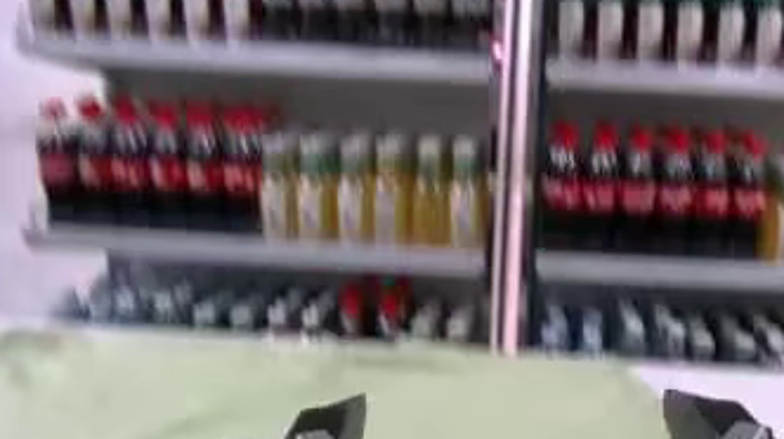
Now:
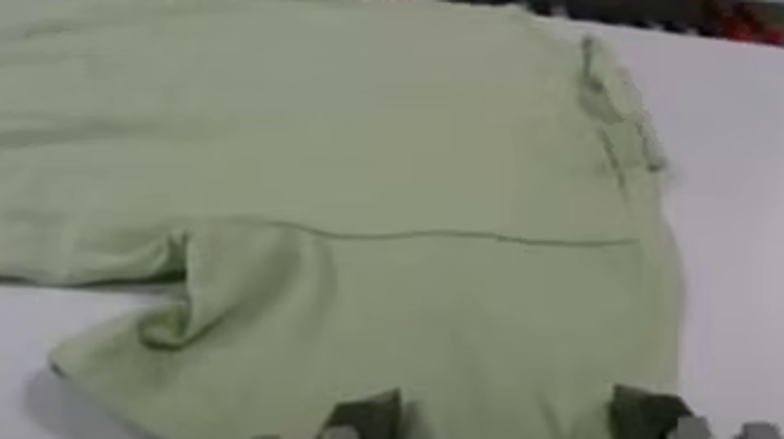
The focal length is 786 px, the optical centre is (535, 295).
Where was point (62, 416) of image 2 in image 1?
out of view
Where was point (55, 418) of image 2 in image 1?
out of view
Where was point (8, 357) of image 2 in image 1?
out of view
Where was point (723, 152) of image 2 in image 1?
out of view
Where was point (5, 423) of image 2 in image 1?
out of view
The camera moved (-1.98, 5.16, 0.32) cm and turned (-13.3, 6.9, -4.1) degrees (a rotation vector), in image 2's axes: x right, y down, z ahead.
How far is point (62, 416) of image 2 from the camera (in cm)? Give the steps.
Match in image 1: out of view, so can't triangulate
Depth ~ 20.1 cm
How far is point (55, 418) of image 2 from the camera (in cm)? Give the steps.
Match in image 1: out of view, so can't triangulate
Depth ~ 20.0 cm
